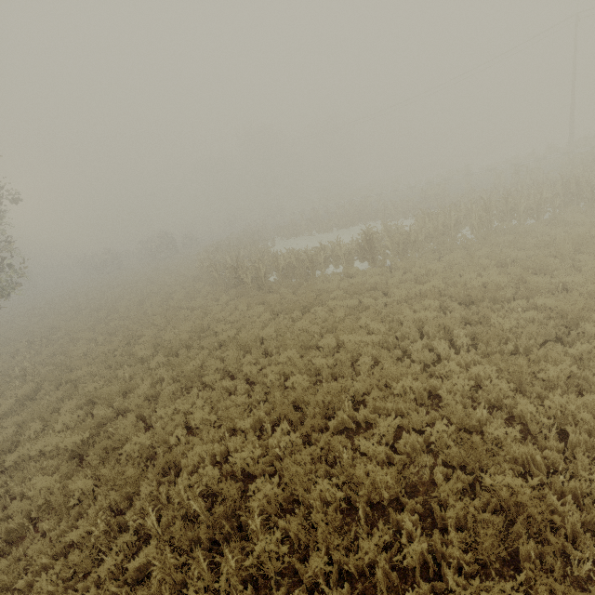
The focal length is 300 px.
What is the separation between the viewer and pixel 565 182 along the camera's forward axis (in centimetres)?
1514

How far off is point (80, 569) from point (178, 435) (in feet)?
8.32

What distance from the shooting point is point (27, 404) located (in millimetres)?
10820

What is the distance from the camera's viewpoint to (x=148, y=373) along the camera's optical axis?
34.3 feet

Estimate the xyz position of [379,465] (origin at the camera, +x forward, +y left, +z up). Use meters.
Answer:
(5.07, -1.40, -2.86)

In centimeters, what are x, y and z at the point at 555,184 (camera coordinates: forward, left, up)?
(1683, -1459, 639)

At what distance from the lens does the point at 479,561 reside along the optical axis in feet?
12.0

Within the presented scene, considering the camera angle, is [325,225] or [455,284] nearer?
[455,284]

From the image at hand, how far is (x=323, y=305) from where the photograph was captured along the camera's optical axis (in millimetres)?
12391

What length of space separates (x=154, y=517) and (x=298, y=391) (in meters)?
3.56

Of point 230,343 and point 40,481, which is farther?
point 230,343

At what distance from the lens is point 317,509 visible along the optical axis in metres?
4.74

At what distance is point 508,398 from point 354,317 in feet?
17.3

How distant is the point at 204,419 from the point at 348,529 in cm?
404

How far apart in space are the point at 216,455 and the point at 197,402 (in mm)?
1807

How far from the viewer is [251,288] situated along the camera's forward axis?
52.7 ft

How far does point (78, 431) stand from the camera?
25.5 feet

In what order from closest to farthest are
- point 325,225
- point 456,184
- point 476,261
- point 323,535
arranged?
point 323,535 < point 476,261 < point 325,225 < point 456,184

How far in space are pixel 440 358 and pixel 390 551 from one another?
4.79 m

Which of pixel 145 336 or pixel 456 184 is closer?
pixel 145 336

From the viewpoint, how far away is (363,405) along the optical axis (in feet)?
22.4

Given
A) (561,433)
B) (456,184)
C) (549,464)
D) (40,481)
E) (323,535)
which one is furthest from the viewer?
(456,184)
